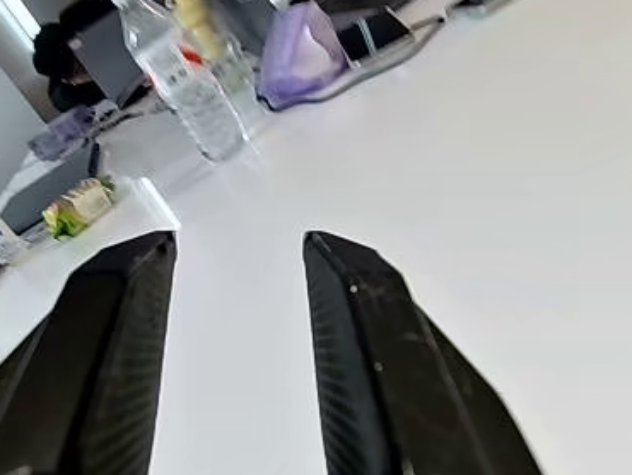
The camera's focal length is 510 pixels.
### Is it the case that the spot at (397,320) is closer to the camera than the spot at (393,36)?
Yes

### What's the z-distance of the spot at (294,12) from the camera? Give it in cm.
62.5 centimeters

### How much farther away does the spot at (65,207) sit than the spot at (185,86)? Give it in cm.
9.1 centimeters

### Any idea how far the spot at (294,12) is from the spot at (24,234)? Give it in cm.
53.3 centimeters

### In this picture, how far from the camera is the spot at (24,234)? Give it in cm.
77.3 centimeters

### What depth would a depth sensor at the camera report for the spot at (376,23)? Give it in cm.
62.9 centimeters

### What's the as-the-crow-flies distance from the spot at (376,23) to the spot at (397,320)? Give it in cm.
62.5 centimeters

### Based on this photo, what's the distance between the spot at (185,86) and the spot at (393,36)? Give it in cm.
25.0 centimeters

